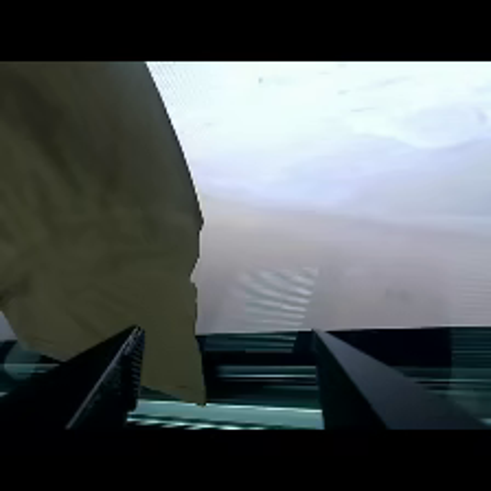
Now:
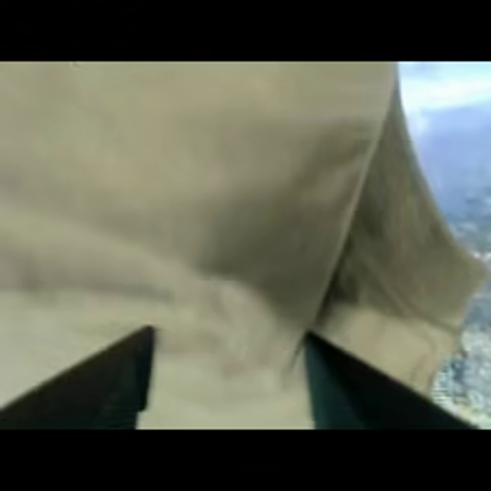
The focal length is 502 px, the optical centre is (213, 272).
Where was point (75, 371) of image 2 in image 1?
on the gripper
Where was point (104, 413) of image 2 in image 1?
on the gripper
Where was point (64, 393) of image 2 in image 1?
on the gripper
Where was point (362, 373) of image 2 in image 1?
on the gripper
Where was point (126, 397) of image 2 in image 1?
on the gripper
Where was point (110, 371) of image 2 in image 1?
on the gripper
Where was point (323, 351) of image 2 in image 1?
on the gripper
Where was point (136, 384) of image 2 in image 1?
on the gripper
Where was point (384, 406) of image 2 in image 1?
on the gripper
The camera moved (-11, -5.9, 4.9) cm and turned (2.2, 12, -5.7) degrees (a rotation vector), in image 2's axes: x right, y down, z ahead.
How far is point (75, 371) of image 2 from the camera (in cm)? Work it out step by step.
Match in image 1: it moves with the camera, so can't triangulate
Depth ≈ 12.3 cm
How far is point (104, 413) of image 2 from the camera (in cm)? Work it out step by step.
Match in image 1: it moves with the camera, so can't triangulate
Depth ≈ 11.8 cm
